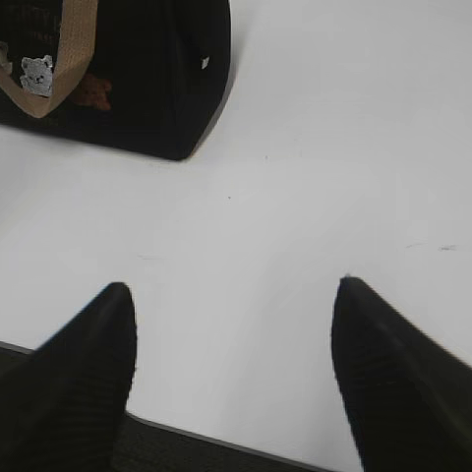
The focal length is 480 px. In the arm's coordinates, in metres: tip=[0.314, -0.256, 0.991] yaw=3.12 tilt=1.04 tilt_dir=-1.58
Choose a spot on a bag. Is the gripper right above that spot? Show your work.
Bag: pixel (126, 74)
Where the gripper would land: (235, 466)
Error right in the image ≈ -0.086 m
Error up in the image ≈ 0.273 m
Image right, in the arm's axes = (cos(yaw), sin(yaw)) = (cos(3.12), sin(3.12)) = (-1.000, 0.022)
Image up, in the arm's axes = (-sin(yaw), cos(yaw)) = (-0.022, -1.000)
Move = error right · image right + error up · image up = -0.086 · (-1.000, 0.022) + 0.273 · (-0.022, -1.000) = (0.080, -0.275) m
Target = tip + move = (0.314, -0.256) + (0.080, -0.275) = (0.394, -0.531) m
Length of the move = √(0.080² + (-0.275)²) = 0.286 m
Lined up (within 0.02 m)? 0.286 ≥ 0.02, so no
